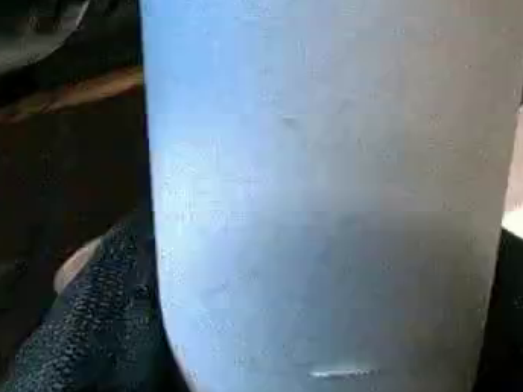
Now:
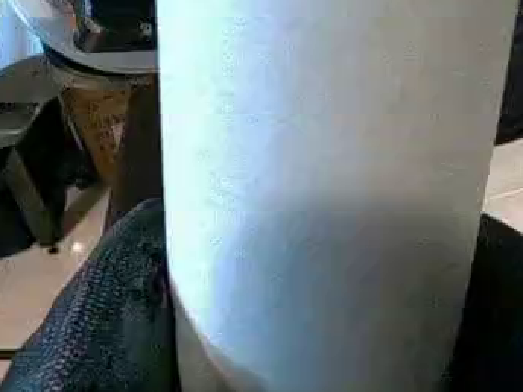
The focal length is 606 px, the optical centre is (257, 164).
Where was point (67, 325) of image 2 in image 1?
on the gripper
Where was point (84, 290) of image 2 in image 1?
on the gripper
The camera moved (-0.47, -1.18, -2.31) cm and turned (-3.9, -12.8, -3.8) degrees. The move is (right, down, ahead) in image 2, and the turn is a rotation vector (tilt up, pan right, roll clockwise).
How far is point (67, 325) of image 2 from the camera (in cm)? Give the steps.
In image 1: it moves with the camera, so can't triangulate
Estimated depth ≈ 7.2 cm
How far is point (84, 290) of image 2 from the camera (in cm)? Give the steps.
In image 1: it moves with the camera, so can't triangulate
Estimated depth ≈ 7.8 cm
